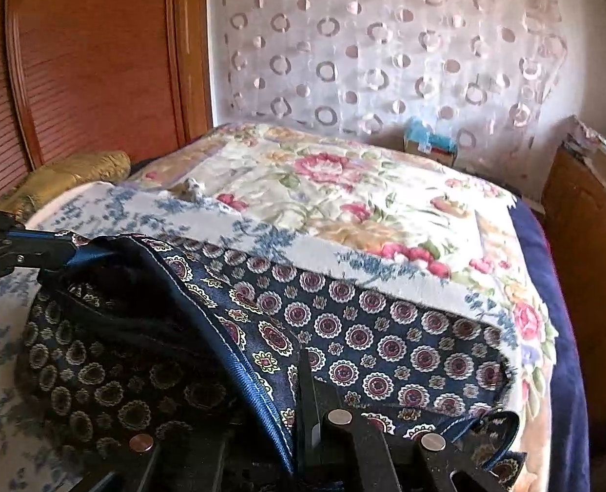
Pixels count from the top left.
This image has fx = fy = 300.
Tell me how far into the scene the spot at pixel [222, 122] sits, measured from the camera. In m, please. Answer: 2.19 m.
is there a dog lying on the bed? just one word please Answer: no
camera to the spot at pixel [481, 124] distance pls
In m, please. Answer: 1.57 m.
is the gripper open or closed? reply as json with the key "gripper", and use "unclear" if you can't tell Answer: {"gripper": "unclear"}
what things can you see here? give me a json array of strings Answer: ["bed", "floral bedspread", "dark patterned fabric with blue trim", "curtain with circle pattern", "wooden wardrobe", "gold-coloured pillow", "box with something light blue on it", "wooden furniture on the right", "black gripper parts"]
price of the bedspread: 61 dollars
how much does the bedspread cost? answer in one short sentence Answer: the bedspread costs 61 dollars.
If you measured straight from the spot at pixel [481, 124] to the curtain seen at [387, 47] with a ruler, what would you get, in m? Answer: 0.72 m.
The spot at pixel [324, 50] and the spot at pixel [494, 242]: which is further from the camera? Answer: The spot at pixel [324, 50].
